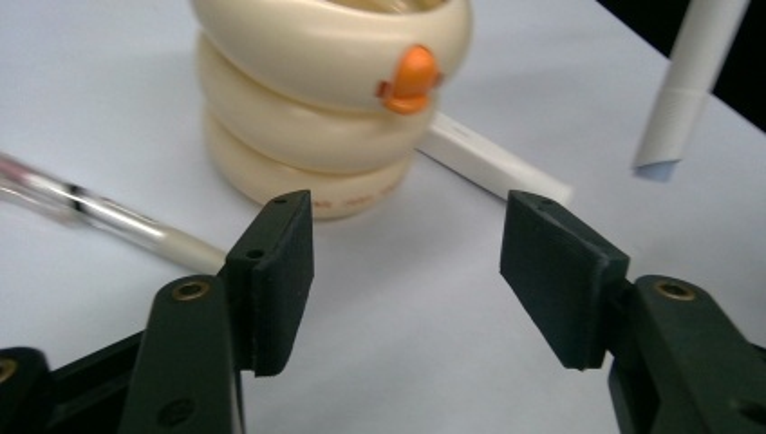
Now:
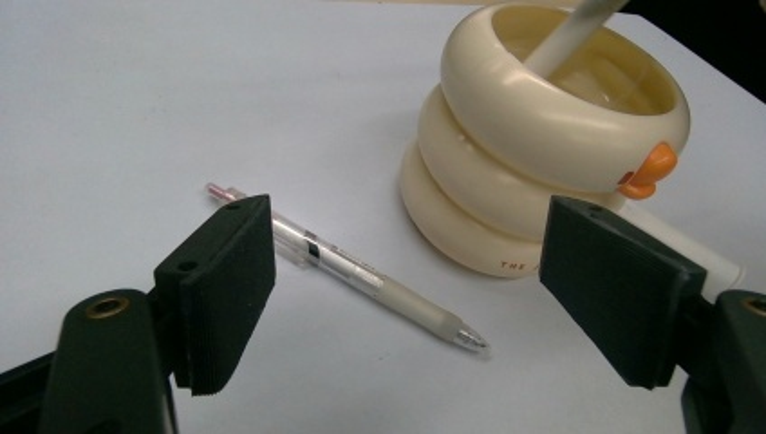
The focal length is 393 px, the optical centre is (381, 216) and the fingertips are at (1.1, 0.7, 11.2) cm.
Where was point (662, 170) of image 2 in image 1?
[423, 77]
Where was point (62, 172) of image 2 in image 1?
out of view
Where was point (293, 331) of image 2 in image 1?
[47, 299]
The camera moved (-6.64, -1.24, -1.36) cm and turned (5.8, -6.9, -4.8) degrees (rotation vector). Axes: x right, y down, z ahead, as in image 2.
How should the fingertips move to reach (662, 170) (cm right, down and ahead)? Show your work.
Same point in image 1: (423, 77)
Lens distortion: small
Corrected for the turn = (423, 77) rotated by (-5.8, 6.9, 4.8) degrees = (480, 124)
Disparity in x = 480 - 662 = -182 px
Pixels from centre = 480 - 381 = 99 px
Depth = (focal length * move right - pixels from centre * move ahead) / disparity = (393 * (-6.64) - 99 * (-1.36)) / (-182) = (-2609.52 - (-134.64)) / (-182) = -2474.88 / (-182) = 13.6 cm
Right of the camera ~ 9.9 cm
Down from the camera ~ -1.6 cm
From the fingertips = (right, down, depth) - fingertips = (9.9, -1.6, 13.6) - (1.1, 0.7, 11.2) = (8.8, -2.3, 2.4) cm
Between the fingers? no
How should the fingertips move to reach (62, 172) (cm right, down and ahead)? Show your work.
Same point in image 1: out of view, so can't triangulate
Depth ~ 17.7 cm
Right of the camera ~ -14.6 cm
Down from the camera ~ -2.0 cm
From the fingertips = (right, down, depth) - fingertips = (-14.6, -2.0, 17.7) - (1.1, 0.7, 11.2) = (-15.7, -2.7, 6.5) cm
Between the fingers? no
